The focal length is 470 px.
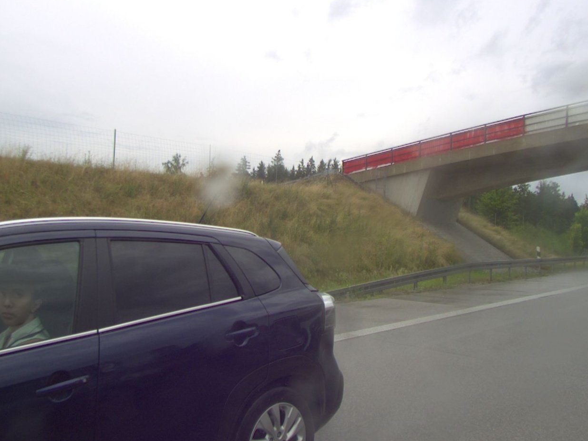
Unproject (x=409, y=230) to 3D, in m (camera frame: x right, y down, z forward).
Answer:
(6.12, 0.53, 26.30)

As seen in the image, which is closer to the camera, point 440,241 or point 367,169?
point 440,241

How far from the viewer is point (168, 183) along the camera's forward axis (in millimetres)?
18320

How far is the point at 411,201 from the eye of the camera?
3169cm

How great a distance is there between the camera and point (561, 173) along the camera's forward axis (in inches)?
1162

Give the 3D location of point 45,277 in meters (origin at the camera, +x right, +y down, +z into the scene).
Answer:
(-1.35, 0.29, 2.42)

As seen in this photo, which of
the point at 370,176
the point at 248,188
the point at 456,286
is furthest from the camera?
the point at 370,176

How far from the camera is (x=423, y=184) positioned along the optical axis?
31.1 meters

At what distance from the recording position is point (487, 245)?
33.2 metres

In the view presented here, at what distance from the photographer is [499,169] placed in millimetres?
30148

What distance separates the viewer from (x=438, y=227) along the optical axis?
1259 inches

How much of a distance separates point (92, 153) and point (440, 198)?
23319 mm

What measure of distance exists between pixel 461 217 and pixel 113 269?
3656 centimetres

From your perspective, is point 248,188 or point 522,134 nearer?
point 248,188

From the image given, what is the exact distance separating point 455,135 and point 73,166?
883 inches

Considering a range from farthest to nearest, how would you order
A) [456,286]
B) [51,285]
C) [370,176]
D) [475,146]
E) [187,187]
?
[370,176], [475,146], [187,187], [456,286], [51,285]

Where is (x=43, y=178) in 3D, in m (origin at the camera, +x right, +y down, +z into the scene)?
(-8.04, -1.33, 14.45)

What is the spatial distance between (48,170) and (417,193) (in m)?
22.9

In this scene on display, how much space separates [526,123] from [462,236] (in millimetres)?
8040

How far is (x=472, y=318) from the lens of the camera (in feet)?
30.8

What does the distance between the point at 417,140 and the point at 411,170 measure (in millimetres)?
1834

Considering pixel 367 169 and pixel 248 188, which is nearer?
pixel 248 188

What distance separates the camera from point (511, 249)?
3479 centimetres
